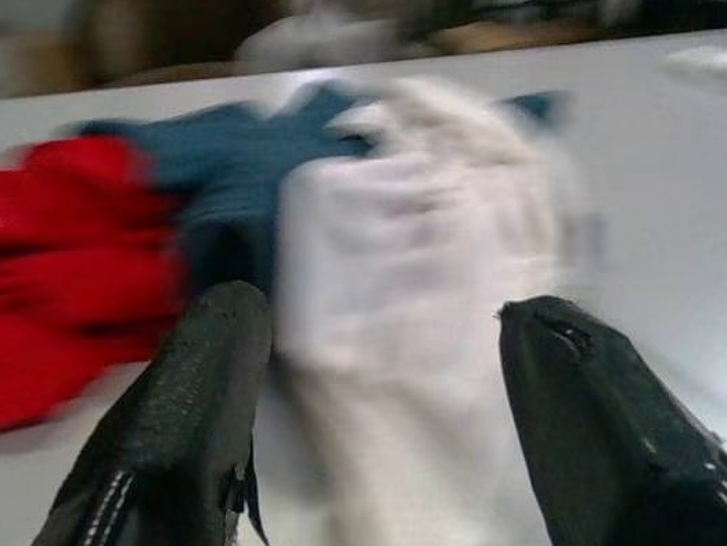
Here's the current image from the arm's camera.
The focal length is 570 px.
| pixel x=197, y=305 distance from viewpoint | 0.085 meters |
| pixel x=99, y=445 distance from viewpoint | 0.060 meters |
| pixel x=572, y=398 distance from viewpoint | 0.075 meters |
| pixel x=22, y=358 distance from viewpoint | 0.252 meters |
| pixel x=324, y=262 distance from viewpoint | 0.246 meters |
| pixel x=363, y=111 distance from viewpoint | 0.476 meters |
